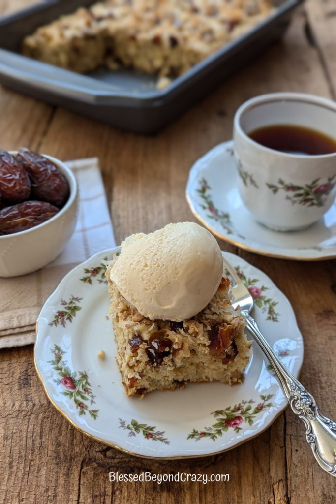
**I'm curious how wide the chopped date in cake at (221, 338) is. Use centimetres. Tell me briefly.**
Looks like 1.4 cm.

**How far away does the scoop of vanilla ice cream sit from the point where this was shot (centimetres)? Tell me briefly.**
40.2 cm or so.

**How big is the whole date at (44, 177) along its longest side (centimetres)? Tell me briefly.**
About 4.7 cm.

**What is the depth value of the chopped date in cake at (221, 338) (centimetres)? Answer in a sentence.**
It's roughly 40.4 cm from the lens.

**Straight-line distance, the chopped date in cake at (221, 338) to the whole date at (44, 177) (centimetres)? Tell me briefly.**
~17.3 cm

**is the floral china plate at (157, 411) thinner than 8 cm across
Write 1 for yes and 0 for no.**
0

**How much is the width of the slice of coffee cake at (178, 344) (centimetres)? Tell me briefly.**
Around 7.6 cm across.

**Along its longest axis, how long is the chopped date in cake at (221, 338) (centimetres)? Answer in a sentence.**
I'd put the chopped date in cake at (221, 338) at 1.9 cm.

